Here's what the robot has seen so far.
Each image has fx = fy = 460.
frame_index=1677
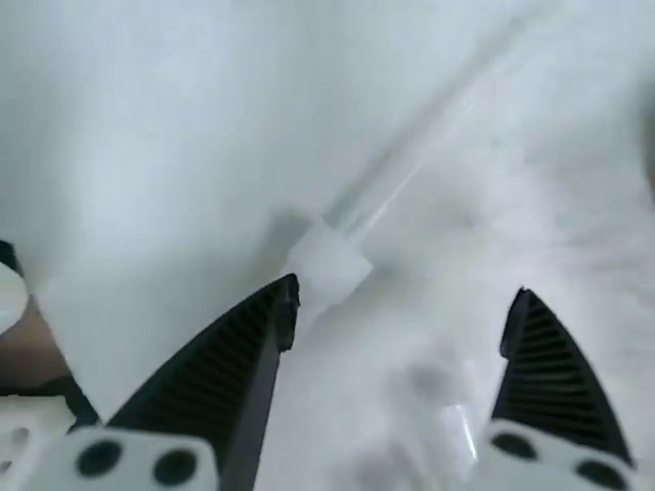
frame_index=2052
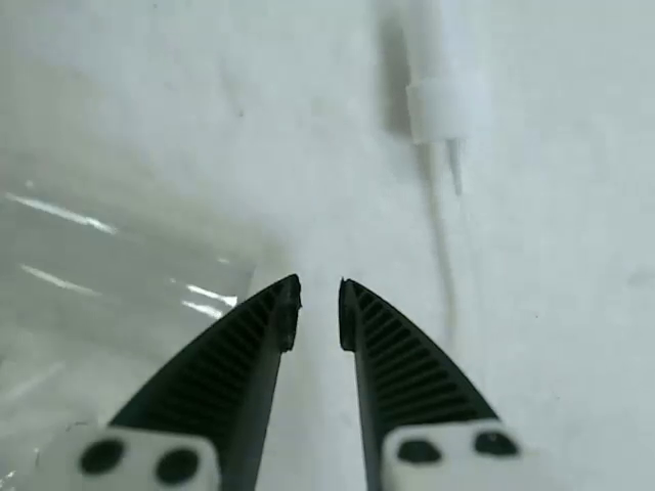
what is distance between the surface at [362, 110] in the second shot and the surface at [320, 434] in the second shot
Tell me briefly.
Estimated: 11.8 cm.

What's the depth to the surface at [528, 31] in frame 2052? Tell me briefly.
Looks like 15.2 cm.

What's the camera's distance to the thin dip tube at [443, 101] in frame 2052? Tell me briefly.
About 15.4 cm from the camera.

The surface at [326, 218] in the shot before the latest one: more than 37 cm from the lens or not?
No

